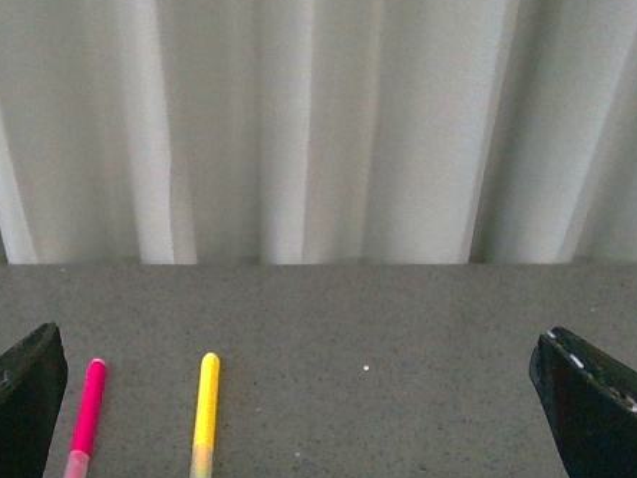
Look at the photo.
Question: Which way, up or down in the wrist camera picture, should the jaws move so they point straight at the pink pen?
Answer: Down

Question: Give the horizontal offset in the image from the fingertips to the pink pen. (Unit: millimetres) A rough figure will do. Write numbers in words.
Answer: Left by one hundred twenty-eight millimetres

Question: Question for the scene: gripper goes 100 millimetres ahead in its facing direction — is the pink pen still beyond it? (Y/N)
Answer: Y

